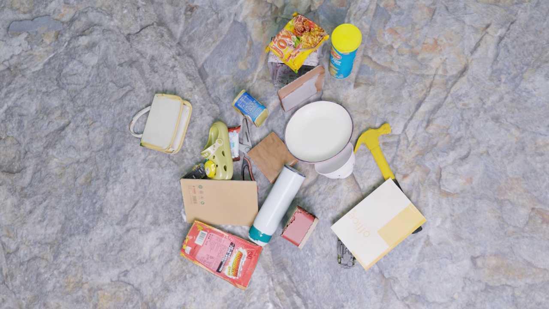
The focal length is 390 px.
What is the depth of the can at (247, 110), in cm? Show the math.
Endpoints: (236, 96), (264, 121)
True size ≈ 10.5 cm
Apparent size = √((264 − 236)² + (121 − 96)²) = 38 px
Distance = focal length × true size ÷ apparent size = 390 × 10.5 ÷ 38 = 107.8 cm
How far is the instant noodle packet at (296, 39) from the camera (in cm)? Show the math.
Endpoints: (314, 22), (281, 60)
True size ≈ 12.2 cm
Apparent size = √((314 − 281)² + (60 − 22)²) = 50 px
Distance = focal length × true size ÷ apparent size = 390 × 12.2 ÷ 50 = 95.2 cm
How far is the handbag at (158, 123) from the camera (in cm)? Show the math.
Endpoints: (169, 94), (151, 149)
True size ≈ 16.8 cm
Apparent size = √((169 − 151)² + (149 − 94)²) = 58 px
Distance = focal length × true size ÷ apparent size = 390 × 16.8 ÷ 58 = 113.0 cm
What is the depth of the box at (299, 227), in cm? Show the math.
Endpoints: (308, 212), (290, 242)
True size ≈ 9.0 cm
Apparent size = √((308 − 290)² + (242 − 212)²) = 35 px
Distance = focal length × true size ÷ apparent size = 390 × 9.0 ÷ 35 = 100.3 cm
